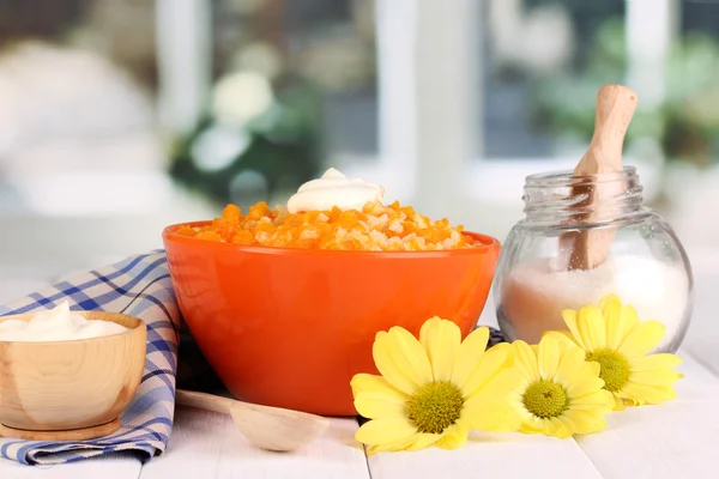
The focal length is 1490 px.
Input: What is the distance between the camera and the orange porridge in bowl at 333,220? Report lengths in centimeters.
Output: I'd estimate 67.6 centimeters.
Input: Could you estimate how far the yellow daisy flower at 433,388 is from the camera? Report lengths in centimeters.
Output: It's about 64.2 centimeters away.
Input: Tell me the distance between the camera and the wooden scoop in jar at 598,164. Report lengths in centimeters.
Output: 74.3 centimeters or so.
